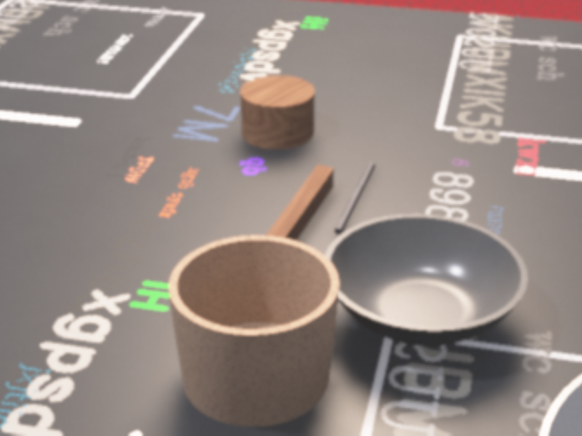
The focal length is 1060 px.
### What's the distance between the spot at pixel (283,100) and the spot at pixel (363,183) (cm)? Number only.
8.1

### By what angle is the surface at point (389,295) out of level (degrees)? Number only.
0

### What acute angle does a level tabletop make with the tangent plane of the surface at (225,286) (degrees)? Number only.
86

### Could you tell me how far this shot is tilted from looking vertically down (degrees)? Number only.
58

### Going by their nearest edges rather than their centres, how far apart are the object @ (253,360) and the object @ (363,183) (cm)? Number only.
9.0

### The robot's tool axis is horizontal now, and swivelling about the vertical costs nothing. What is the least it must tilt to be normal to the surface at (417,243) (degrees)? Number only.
37

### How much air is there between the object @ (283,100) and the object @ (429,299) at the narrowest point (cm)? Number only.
13.6

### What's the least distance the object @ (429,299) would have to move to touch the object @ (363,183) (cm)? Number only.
3.9

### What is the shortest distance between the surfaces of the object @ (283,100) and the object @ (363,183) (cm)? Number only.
5.0

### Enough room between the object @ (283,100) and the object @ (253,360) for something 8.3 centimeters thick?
yes

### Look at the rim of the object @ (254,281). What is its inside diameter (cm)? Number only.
6.6

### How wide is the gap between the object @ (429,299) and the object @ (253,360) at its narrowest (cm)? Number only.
0.8

